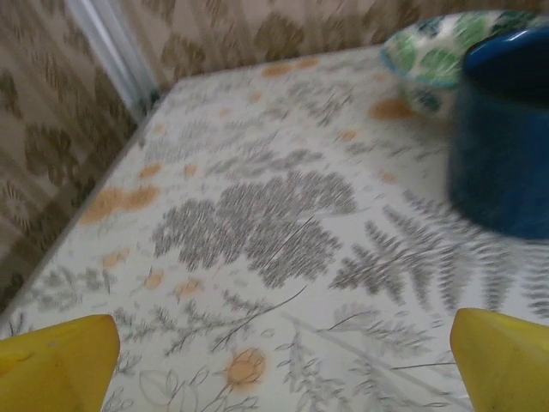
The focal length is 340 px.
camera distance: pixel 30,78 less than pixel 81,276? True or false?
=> False
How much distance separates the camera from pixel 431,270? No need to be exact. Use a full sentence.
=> The distance between the lens and pixel 431,270 is 19 centimeters.
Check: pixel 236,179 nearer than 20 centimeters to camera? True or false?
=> False
